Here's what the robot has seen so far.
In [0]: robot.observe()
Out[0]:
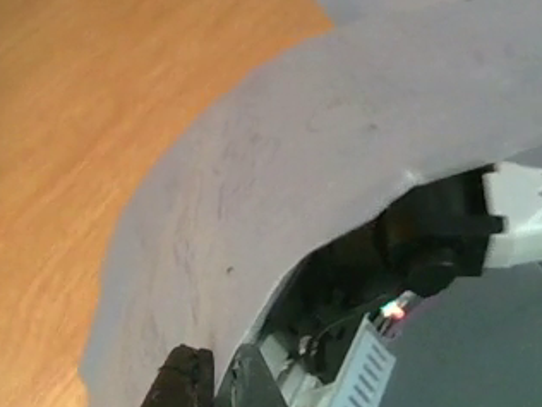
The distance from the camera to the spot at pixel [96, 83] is 48.6 cm.
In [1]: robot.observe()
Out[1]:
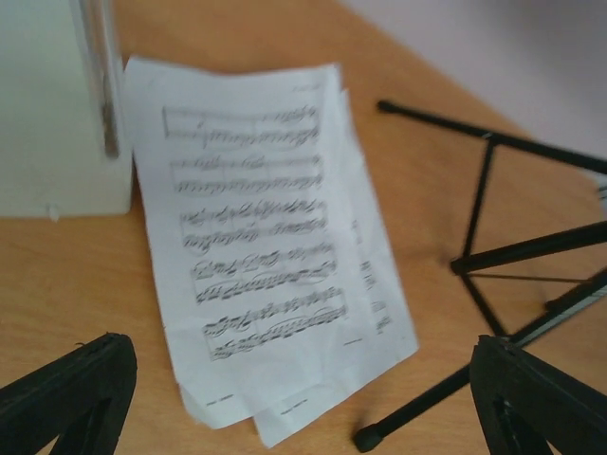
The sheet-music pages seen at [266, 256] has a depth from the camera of 34.7 cm.
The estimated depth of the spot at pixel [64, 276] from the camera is 26.1 cm.
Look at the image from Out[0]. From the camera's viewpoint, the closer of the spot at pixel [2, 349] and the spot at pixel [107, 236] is the spot at pixel [2, 349].
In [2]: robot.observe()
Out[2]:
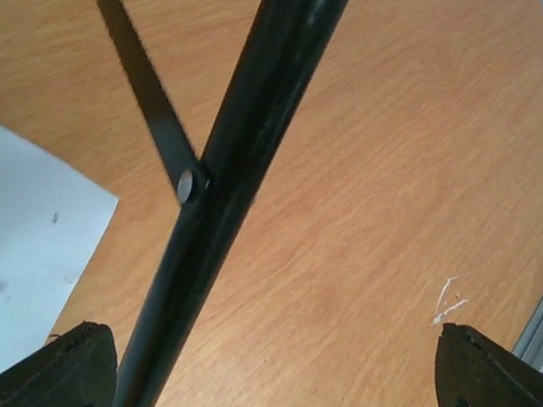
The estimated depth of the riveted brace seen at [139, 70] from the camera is 11.5 cm.
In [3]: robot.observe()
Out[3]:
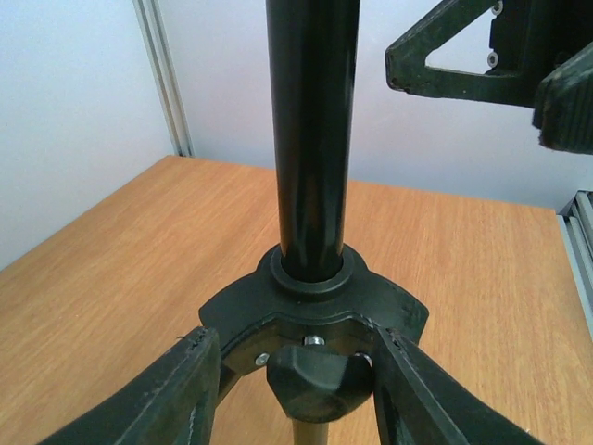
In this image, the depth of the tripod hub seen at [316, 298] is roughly 10.7 cm.
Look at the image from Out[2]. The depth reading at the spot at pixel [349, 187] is 28.8 cm.
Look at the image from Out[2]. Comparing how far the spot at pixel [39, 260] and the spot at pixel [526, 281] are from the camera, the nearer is the spot at pixel [39, 260].
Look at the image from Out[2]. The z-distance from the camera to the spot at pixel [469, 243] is 35.5 cm.
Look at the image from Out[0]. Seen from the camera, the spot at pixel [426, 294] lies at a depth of 50.0 cm.
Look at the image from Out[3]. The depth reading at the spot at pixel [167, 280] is 45.6 cm.
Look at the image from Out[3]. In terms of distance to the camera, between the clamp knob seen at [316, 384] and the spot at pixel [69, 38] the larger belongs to the spot at pixel [69, 38].
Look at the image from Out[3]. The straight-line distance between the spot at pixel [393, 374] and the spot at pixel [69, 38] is 64.3 cm.
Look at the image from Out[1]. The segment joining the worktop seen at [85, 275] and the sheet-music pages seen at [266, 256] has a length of 14.7 cm.
